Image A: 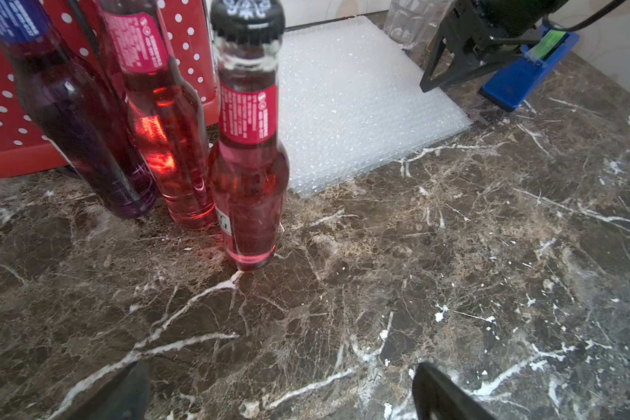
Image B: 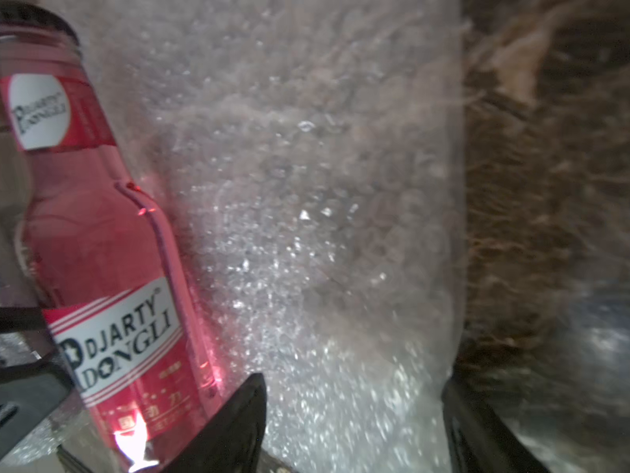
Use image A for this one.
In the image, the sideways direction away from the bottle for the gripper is right.
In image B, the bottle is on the left.
